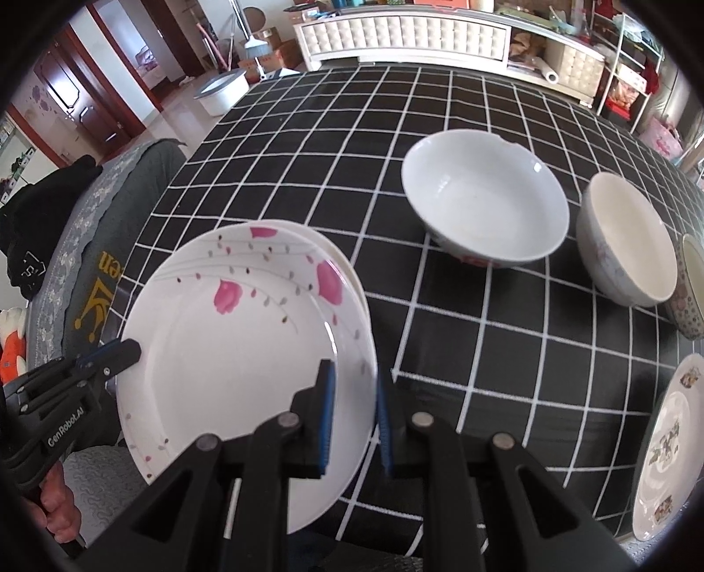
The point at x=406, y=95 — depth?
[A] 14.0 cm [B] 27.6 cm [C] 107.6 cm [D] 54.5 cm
[B]
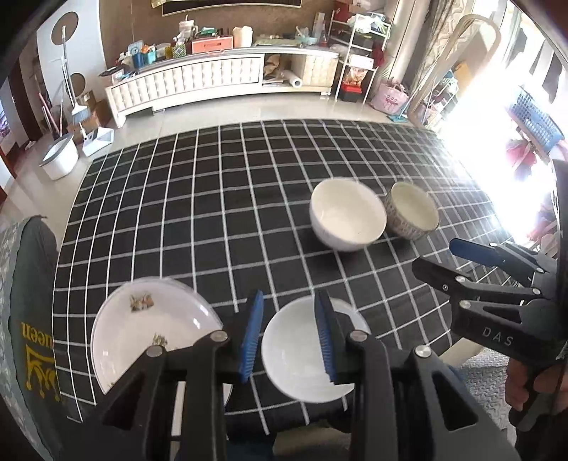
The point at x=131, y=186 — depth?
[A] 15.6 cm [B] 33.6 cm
[B]
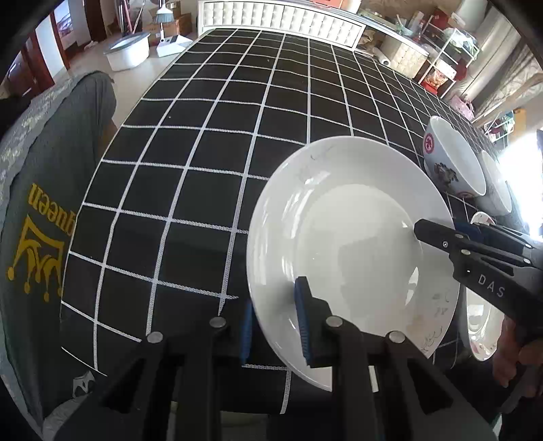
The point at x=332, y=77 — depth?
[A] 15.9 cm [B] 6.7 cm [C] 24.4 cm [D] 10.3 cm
[C]
